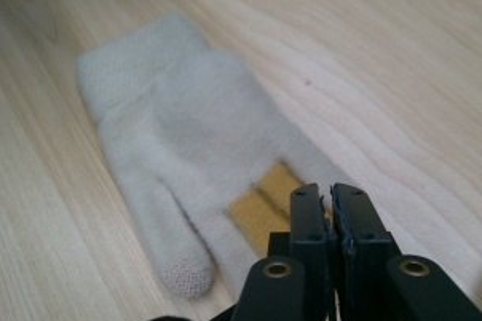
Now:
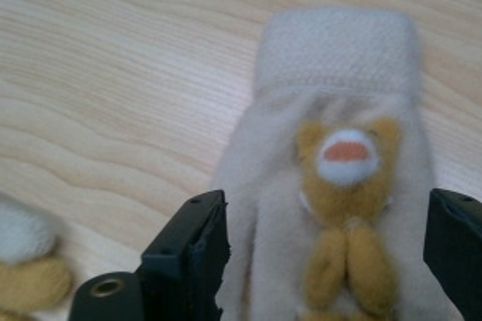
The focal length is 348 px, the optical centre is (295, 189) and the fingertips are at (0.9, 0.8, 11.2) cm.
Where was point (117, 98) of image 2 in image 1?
[430, 114]
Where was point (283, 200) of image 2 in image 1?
out of view
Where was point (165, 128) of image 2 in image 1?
[466, 156]
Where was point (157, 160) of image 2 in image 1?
[456, 181]
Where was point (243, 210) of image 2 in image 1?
out of view
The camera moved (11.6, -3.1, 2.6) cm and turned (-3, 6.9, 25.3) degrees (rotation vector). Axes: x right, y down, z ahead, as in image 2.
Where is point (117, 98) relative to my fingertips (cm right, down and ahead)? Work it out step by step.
Match in image 1: (430, 114)
Lens distortion: small
Without the rotation = (430, 114) rotated by (3, -6.9, -25.3) degrees = (339, 57)
Shift in x = 339 - 117 = 222 px
Pixels from centre = 339 - 295 = 44 px
Depth = (focal length * move right - pixels from centre * move ahead) / shift = (348 * 11.6 - 44 * 2.6) / 222 = (4036.8 - 114.4) / 222 = 3922.4 / 222 = 17.7 cm
Right of the camera = (x - centre x) * depth / focal length = (117 - 295) * 17.7 / 348 = -9.1 cm
Down from the camera = (y - centre y) * depth / focal length = (98 - 189) * 17.7 / 348 = -4.6 cm
Offset = (right, down, depth) - fingertips = (-9.1, -4.6, 17.7) - (0.9, 0.8, 11.2) = (-10.0, -5.4, 6.5) cm
Between the fingers? no
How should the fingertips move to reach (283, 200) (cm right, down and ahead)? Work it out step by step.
Match in image 1: out of view, so can't triangulate
Depth by eye ≈ 14.0 cm
Right of the camera = (x - centre x) * depth / focal length = (283 - 295) * 14.0 / 348 = -0.5 cm
Down from the camera = (y - centre y) * depth / focal length = (200 - 189) * 14.0 / 348 = 0.4 cm
Offset = (right, down, depth) - fingertips = (-0.5, 0.4, 14.0) - (0.9, 0.8, 11.2) = (-1.4, -0.4, 2.8) cm
Between the fingers? no
